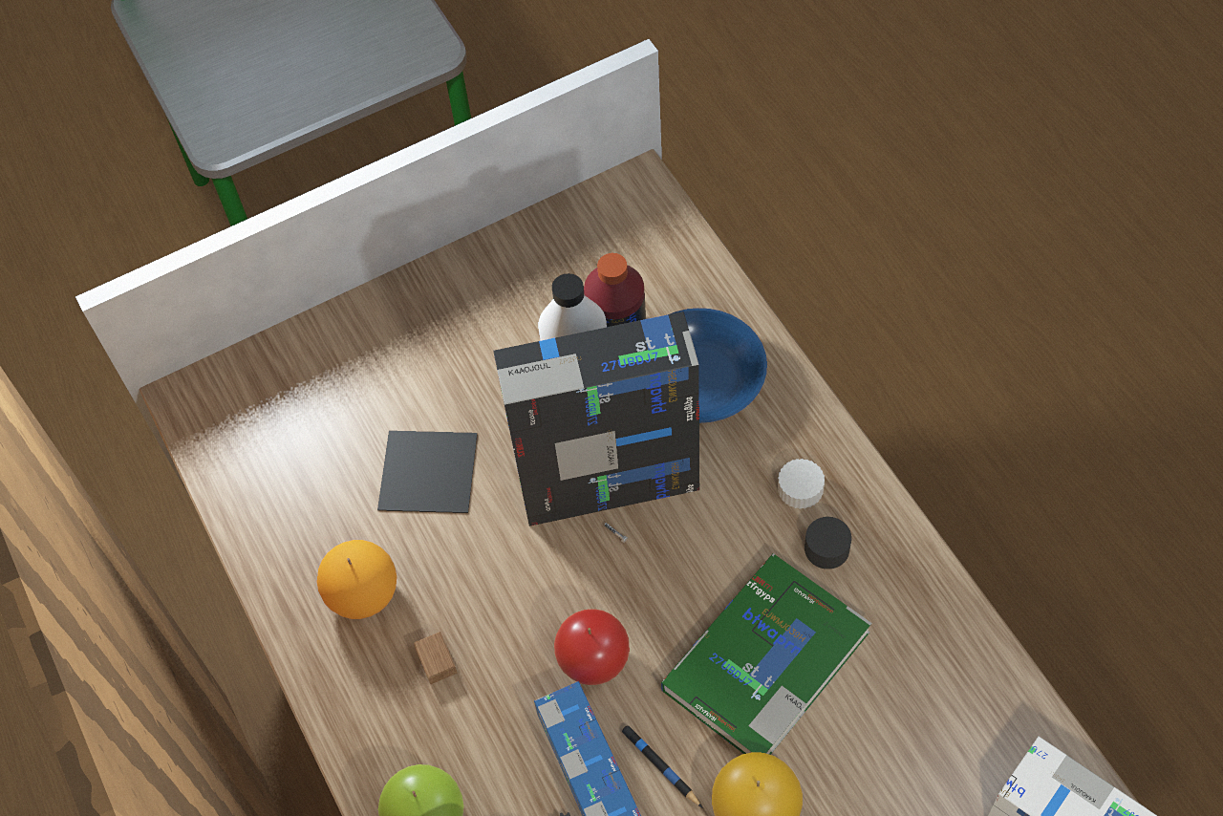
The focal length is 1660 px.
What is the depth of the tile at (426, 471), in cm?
171.6
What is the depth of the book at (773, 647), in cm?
163.2
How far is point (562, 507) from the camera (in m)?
1.648
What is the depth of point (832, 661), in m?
1.555
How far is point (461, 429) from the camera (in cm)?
172.9
